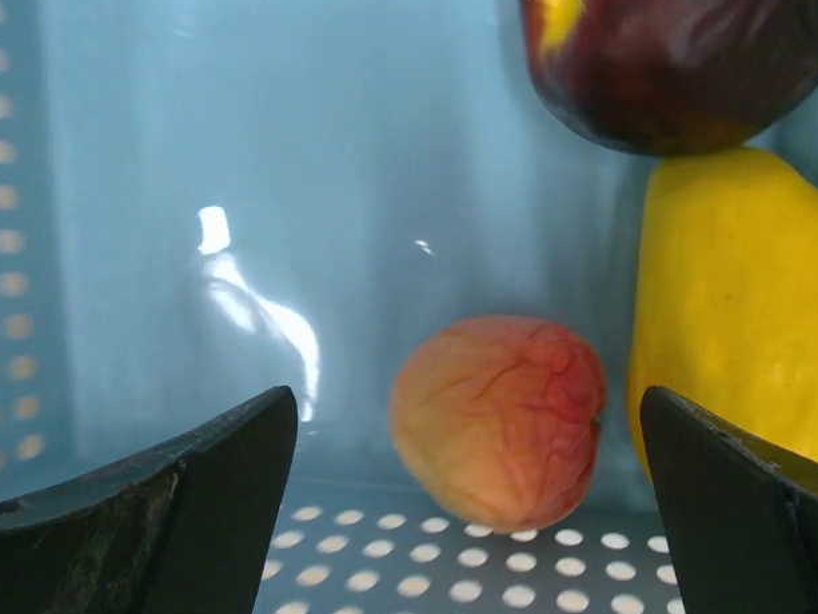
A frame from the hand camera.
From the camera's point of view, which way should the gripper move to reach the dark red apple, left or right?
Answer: right
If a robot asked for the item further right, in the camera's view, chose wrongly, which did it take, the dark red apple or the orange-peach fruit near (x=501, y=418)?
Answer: the orange-peach fruit
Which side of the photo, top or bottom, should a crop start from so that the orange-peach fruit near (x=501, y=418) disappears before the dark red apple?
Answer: bottom
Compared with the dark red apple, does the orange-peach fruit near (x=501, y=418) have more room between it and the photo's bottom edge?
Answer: no
